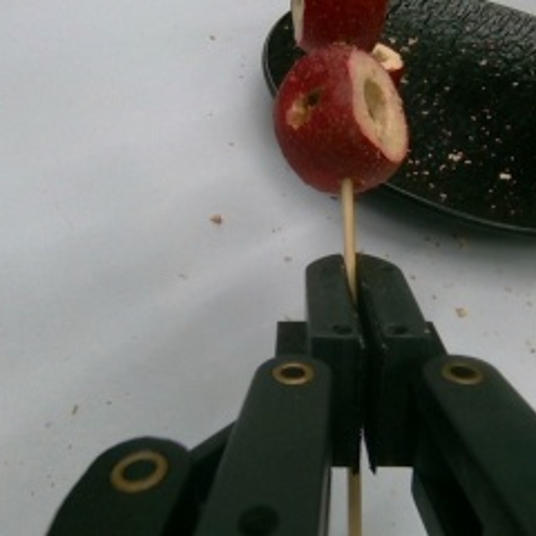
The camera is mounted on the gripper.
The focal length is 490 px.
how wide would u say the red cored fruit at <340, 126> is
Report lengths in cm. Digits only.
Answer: 2.4
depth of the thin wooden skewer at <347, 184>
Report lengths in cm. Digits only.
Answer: 9.5
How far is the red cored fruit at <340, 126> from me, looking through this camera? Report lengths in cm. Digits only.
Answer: 8.6
